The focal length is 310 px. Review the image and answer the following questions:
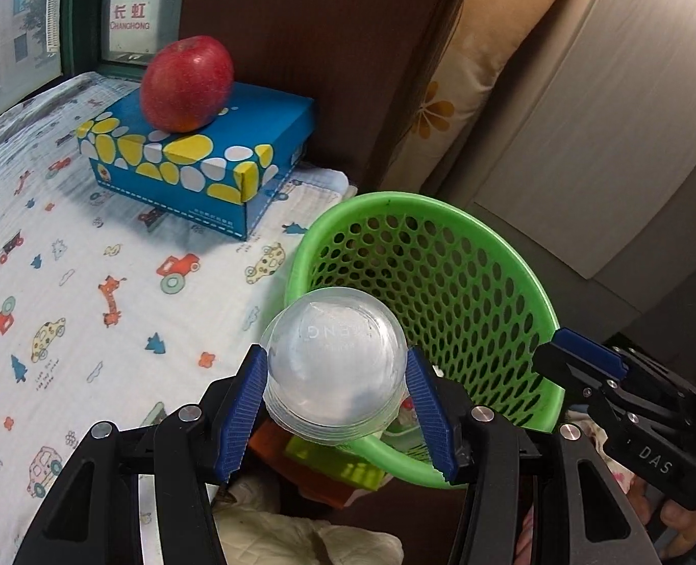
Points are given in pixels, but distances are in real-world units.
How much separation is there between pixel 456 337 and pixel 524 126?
1.277 ft

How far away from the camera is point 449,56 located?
17.95 inches

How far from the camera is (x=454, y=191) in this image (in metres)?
0.738

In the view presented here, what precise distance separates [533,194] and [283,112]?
19.43 inches

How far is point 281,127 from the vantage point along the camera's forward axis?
0.256 metres

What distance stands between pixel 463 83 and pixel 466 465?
2.056 ft

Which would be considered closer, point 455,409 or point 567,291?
point 455,409

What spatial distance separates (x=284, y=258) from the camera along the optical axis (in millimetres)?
276

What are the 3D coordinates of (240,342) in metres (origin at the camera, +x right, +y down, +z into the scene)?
(-0.081, 0.046, 0.225)

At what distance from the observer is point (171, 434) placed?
0.212 feet

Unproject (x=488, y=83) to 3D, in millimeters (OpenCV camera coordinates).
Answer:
(277, -381, 477)

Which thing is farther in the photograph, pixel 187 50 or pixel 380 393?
pixel 187 50

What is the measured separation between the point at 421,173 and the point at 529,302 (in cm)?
47.3

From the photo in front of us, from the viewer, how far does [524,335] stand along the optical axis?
299 millimetres

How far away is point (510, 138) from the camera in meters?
0.480

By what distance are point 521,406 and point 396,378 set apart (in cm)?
19.5

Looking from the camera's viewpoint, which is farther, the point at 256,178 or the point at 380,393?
the point at 256,178

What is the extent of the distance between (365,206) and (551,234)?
0.500 metres

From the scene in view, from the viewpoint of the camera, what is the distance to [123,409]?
0.566 feet

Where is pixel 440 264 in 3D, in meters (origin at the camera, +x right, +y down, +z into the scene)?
(0.111, -0.021, 0.365)

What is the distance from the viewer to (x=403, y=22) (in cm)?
22.0

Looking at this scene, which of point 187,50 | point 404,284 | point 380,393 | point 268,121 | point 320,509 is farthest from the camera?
point 320,509

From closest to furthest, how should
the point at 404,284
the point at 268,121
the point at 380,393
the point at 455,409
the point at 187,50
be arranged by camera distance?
the point at 455,409 → the point at 380,393 → the point at 187,50 → the point at 268,121 → the point at 404,284
